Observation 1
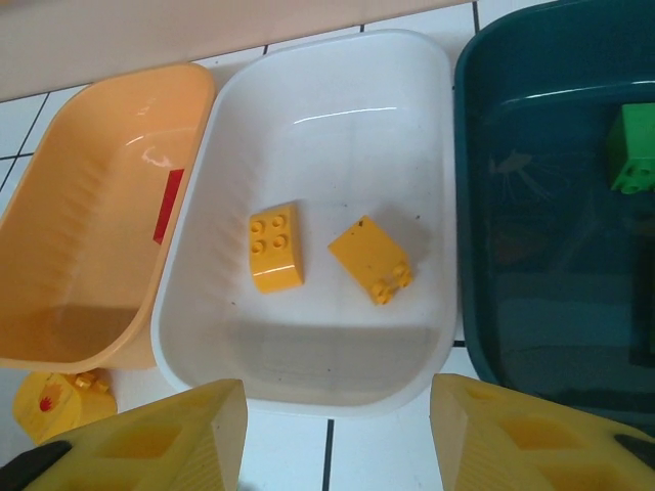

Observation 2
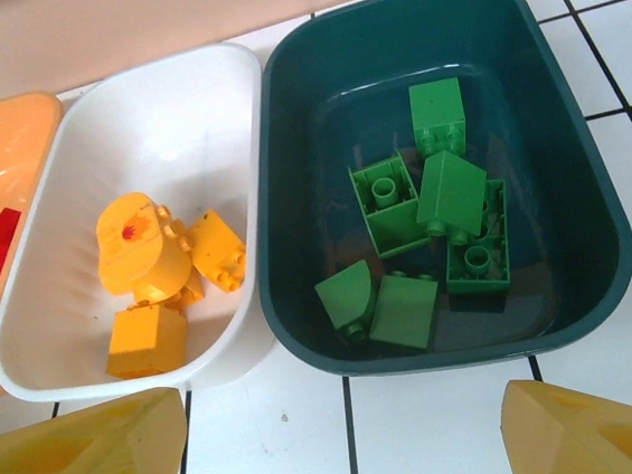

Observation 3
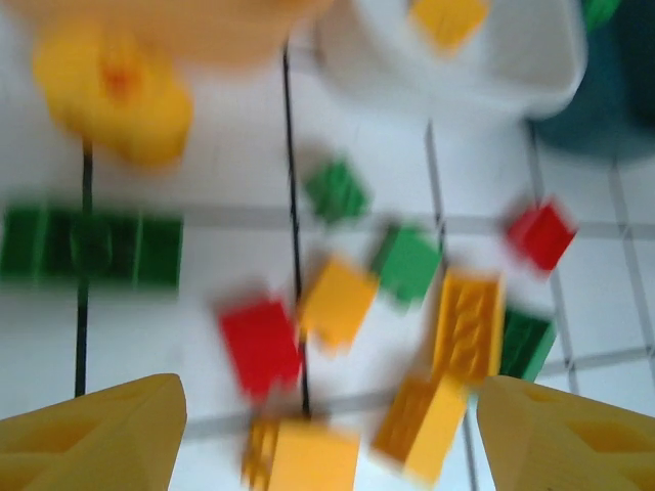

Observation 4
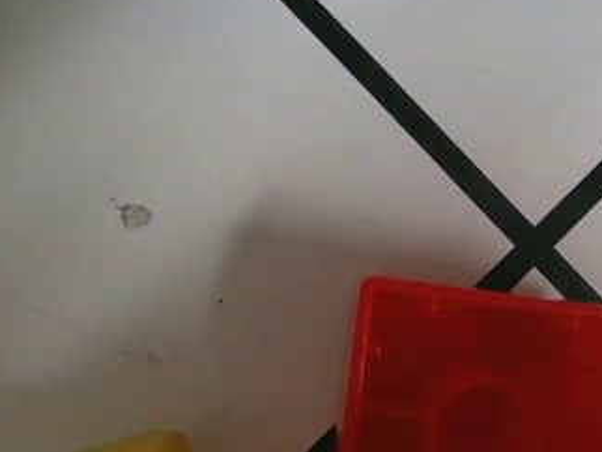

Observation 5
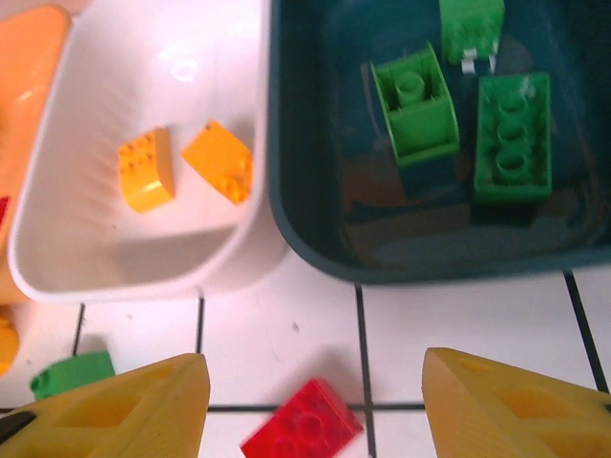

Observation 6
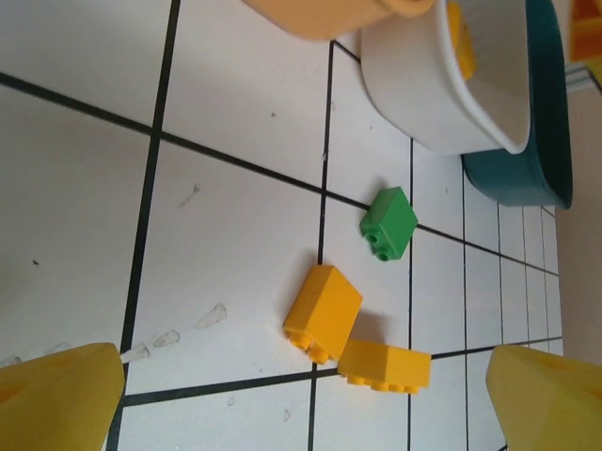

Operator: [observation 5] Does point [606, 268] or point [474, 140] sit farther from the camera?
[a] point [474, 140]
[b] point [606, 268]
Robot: a
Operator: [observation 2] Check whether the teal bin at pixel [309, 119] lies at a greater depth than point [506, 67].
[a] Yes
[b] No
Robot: a
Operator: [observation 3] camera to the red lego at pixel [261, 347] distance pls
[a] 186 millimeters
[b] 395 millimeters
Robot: a
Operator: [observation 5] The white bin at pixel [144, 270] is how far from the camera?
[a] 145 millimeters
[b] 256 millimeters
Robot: b
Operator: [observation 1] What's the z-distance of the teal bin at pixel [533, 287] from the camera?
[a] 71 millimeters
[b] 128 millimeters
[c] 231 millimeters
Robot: c
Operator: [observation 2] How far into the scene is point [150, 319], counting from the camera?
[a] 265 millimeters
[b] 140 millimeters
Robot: a
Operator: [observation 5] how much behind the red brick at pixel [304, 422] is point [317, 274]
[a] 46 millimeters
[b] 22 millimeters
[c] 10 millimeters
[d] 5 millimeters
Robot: a
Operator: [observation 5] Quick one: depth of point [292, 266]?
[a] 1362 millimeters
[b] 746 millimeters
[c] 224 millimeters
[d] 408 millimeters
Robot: c
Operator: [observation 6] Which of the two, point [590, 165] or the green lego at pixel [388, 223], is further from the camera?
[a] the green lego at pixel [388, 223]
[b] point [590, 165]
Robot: b
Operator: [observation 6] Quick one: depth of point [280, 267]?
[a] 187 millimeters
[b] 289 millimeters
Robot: a
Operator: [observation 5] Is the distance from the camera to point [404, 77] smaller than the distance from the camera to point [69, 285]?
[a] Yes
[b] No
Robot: a
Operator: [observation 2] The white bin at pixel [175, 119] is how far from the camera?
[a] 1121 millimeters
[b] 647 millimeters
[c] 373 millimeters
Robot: c
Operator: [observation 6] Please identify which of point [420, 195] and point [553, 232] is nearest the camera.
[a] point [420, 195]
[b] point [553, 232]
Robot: a
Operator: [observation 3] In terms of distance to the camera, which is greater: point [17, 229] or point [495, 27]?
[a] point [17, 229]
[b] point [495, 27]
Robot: b
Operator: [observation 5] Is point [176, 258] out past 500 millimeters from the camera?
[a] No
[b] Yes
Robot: a
